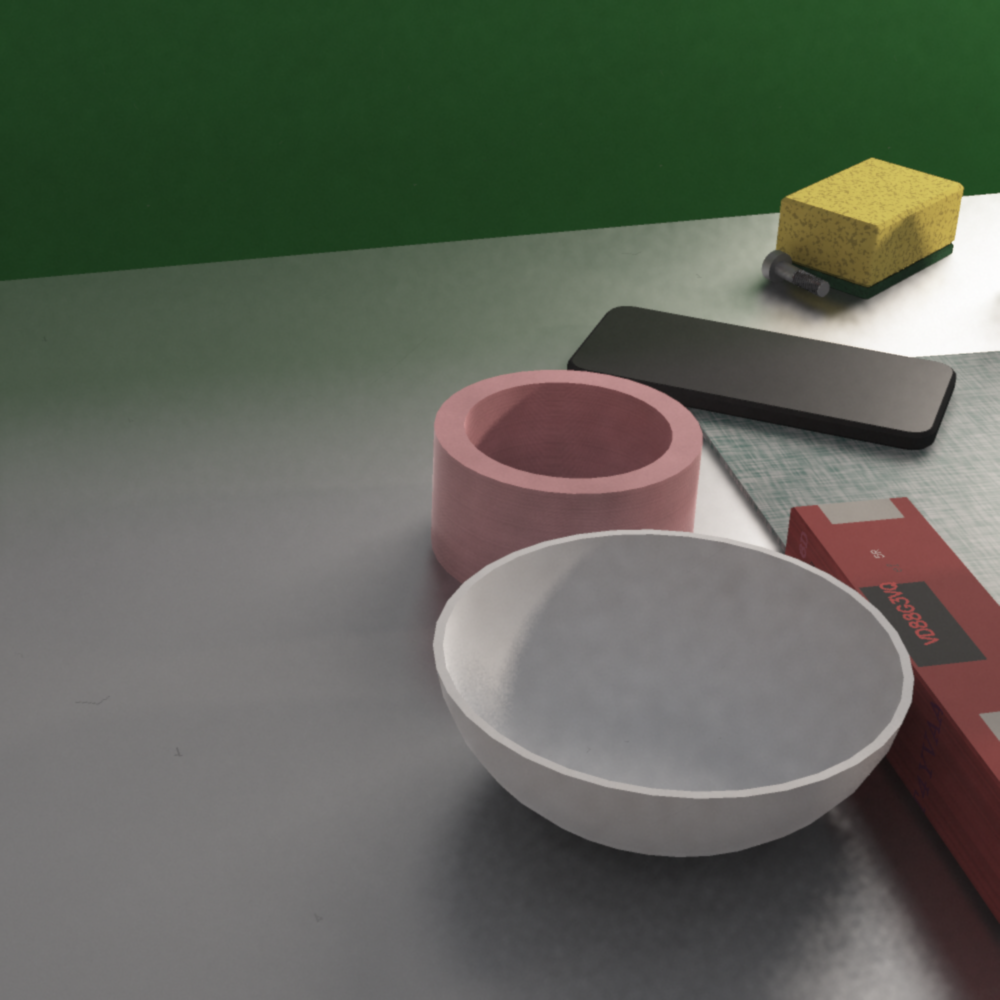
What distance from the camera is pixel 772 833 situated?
0.56 m

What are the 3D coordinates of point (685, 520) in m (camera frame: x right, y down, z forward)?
(0.067, 0.007, 0.721)

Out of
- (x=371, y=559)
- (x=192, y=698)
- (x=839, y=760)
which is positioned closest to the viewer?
(x=839, y=760)

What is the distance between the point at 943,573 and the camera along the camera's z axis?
66.1 cm

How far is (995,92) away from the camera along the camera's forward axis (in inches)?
48.09

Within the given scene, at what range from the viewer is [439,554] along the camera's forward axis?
0.73 metres

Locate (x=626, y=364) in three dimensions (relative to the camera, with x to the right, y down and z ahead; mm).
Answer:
(55, -59, 864)

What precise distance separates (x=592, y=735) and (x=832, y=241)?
0.40 metres

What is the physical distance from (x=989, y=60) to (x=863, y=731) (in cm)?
71.2

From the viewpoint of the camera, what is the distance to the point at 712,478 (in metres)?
0.80

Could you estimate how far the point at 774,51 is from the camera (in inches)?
45.64

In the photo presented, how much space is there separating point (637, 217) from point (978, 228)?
0.21 m

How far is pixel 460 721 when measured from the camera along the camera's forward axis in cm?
57.7

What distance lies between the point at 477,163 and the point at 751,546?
1.727 feet

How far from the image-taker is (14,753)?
62.5 cm

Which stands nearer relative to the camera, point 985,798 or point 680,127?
point 985,798
